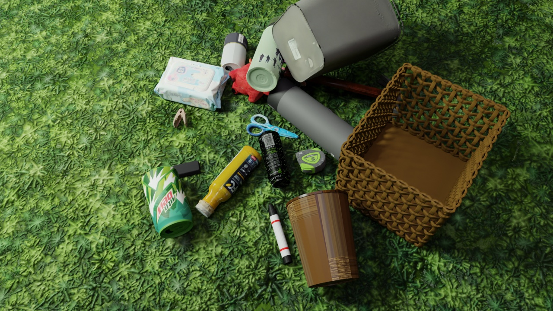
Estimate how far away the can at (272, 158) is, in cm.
93.0
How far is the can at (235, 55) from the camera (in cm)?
108.6
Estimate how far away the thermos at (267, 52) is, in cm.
100.5
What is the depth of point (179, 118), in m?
1.010
